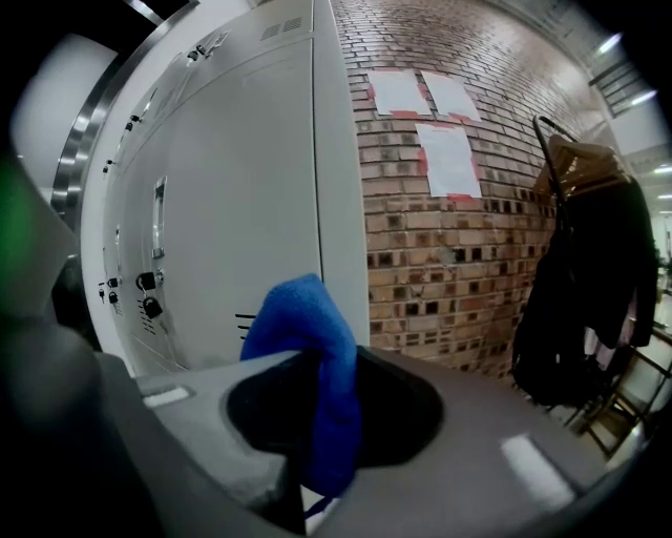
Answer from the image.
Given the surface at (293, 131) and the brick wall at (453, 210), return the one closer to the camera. surface at (293, 131)
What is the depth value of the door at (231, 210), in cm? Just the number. 11.7
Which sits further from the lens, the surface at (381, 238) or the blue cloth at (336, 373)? surface at (381, 238)
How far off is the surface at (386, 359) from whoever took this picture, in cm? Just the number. 7.5
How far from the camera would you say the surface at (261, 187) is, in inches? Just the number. 4.3
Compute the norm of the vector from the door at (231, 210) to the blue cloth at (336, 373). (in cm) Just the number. 14.8
